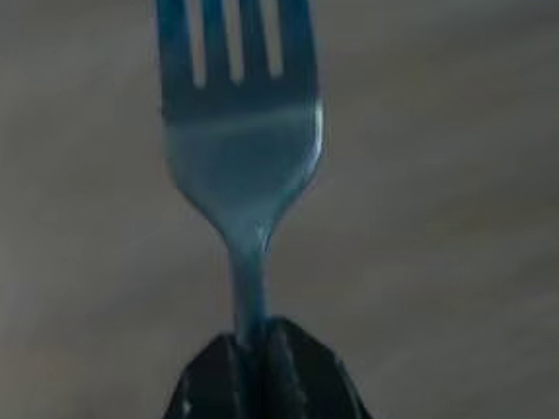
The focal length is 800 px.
Pixel x=67, y=330 vs the metal fork seen at x=240, y=143: is the first one nearer the camera? (Y/N)
N
i need the depth for pixel x=232, y=73
I need it in mm.
123
So how far is the metal fork seen at x=240, y=143 from pixel x=285, y=186, in mm?
10
Find the distance between pixel x=411, y=269 and the camera. I need it in mm.
240
At what distance from the camera does pixel x=285, y=43 appear, in mm?
124
please estimate depth for pixel x=285, y=186
I need it in mm.
117
